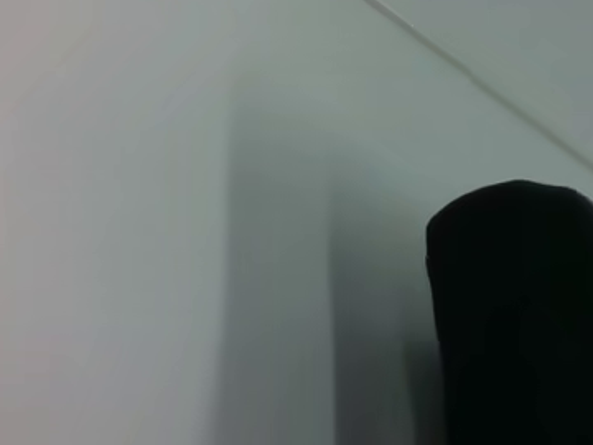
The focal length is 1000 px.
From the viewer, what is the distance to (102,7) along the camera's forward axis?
224 mm

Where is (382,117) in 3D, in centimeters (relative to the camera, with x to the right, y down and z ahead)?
(2.5, -3.0, 28.5)

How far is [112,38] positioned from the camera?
0.22m

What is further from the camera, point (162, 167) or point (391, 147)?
point (391, 147)

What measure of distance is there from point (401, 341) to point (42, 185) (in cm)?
9.7

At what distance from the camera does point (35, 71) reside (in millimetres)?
203

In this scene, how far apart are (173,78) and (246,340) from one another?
6.4 centimetres

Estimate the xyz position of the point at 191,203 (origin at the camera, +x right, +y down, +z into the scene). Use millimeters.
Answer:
(-22, -4, 217)

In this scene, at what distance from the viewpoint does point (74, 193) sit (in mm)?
196

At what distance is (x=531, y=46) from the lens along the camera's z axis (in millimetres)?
380

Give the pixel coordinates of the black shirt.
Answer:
[564,393]

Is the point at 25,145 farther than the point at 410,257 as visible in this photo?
No

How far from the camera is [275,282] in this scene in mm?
224

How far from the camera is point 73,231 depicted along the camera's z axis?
0.19 metres

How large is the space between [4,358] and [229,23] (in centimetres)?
11.5

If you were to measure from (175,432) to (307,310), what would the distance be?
50mm

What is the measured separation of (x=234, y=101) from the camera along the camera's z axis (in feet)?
0.79

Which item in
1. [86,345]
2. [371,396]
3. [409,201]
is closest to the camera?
[86,345]
